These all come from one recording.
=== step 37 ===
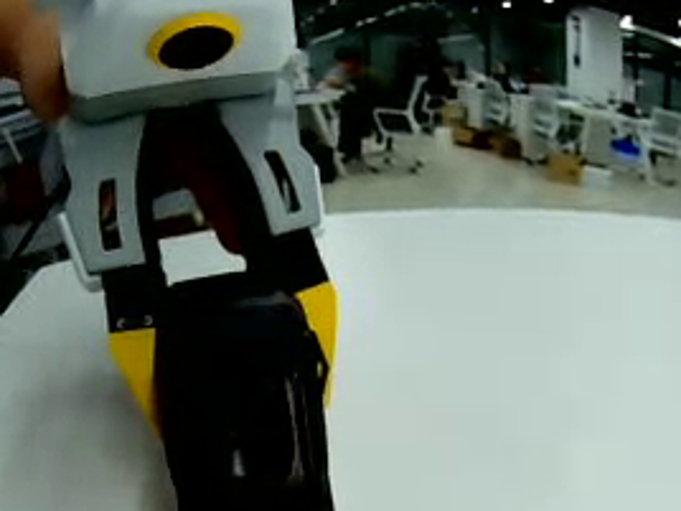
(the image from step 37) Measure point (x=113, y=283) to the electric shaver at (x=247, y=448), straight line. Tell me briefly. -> My estimate is 89 millimetres.
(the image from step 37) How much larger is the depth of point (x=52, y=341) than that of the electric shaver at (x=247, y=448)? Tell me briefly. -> 184 millimetres, approximately.
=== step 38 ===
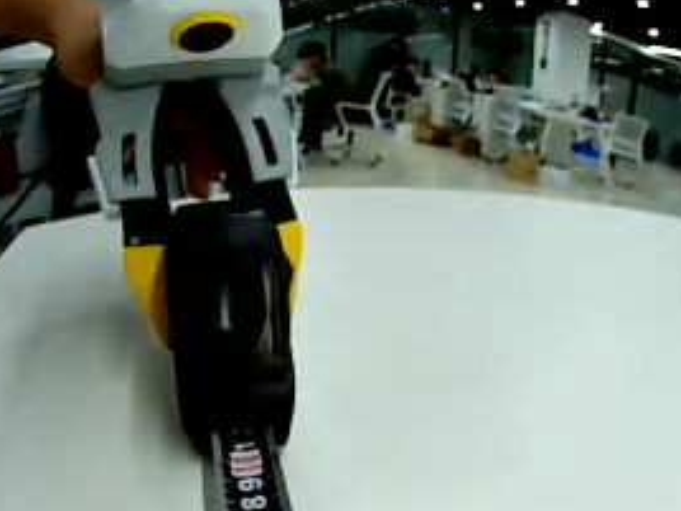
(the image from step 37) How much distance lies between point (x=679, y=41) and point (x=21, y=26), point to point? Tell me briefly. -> Close to 5765 millimetres.
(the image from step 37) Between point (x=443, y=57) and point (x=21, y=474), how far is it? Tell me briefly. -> Estimated: 5424 millimetres.
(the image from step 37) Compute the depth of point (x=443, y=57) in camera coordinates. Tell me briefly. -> 5053 millimetres or so.
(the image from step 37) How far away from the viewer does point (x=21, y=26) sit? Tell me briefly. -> Around 212 millimetres.
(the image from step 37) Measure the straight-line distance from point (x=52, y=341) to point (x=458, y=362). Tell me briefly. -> It comes to 250 millimetres.
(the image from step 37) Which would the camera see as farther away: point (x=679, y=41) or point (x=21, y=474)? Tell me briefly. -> I think point (x=679, y=41).
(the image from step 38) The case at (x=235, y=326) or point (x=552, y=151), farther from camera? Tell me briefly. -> Point (x=552, y=151), it's more distant.
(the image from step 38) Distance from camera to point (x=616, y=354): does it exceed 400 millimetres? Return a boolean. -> False
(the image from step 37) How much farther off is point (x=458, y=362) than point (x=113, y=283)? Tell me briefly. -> It's 85 millimetres deeper.
